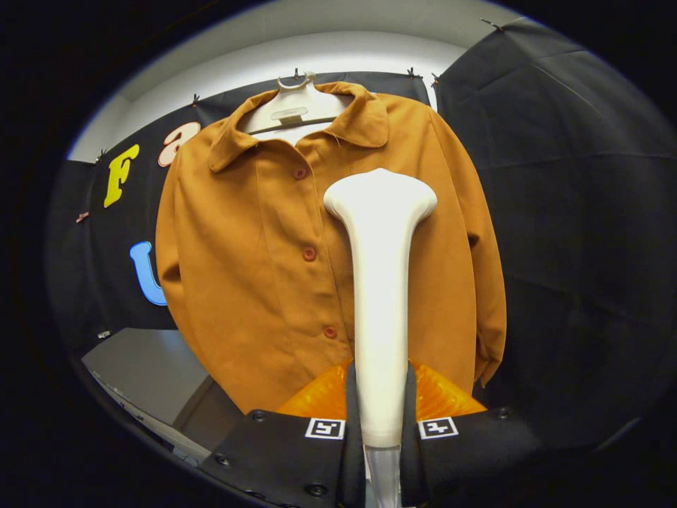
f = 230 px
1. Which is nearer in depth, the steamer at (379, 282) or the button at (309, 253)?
the steamer
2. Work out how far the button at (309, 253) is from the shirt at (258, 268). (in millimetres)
64 millimetres
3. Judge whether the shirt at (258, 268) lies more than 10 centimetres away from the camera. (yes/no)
yes
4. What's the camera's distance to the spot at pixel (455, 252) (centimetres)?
24.8 centimetres
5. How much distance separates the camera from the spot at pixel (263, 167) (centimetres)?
24.6 centimetres
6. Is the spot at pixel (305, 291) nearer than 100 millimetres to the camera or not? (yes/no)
no
